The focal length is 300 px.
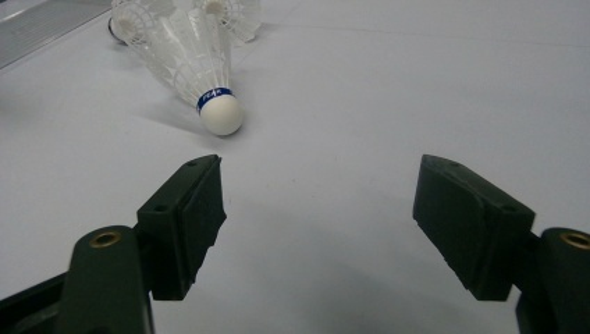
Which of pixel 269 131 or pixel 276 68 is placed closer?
pixel 269 131

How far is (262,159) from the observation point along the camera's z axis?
176 millimetres

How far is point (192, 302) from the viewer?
0.412 ft

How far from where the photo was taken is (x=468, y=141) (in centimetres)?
16.6

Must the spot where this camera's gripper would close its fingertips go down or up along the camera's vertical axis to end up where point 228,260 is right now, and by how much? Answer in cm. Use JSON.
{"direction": "down", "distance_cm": 3.6}

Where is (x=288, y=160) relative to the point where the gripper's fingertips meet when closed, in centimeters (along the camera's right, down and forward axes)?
(-1.2, -1.0, 6.0)

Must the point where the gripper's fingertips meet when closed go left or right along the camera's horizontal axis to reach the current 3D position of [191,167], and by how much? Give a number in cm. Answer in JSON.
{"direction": "left", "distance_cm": 3.9}

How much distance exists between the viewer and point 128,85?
0.835 feet

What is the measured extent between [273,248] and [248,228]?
1.7cm

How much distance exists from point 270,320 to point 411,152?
0.111 meters

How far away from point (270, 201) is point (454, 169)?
91mm

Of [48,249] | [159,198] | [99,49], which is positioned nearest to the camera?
[159,198]

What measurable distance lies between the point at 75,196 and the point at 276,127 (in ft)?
0.411

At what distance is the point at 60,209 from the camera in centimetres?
17.1

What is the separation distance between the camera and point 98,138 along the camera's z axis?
0.210m

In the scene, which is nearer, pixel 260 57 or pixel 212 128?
pixel 212 128

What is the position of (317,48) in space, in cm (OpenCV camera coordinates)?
(2.0, -10.0, 25.5)

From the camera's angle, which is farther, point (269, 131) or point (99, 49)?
point (99, 49)

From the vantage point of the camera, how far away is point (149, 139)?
0.662 ft

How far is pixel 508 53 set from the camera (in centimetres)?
21.8

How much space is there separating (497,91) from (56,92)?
0.346m

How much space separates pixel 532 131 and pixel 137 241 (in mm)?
197

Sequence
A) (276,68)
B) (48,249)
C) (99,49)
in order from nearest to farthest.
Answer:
1. (48,249)
2. (276,68)
3. (99,49)

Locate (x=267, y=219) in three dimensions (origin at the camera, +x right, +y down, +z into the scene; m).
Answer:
(-0.013, 0.026, 0.148)

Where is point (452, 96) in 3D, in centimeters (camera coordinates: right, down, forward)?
(10.2, -4.5, 19.3)

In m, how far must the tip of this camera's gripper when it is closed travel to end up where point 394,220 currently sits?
0.049

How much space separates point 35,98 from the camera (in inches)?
10.29
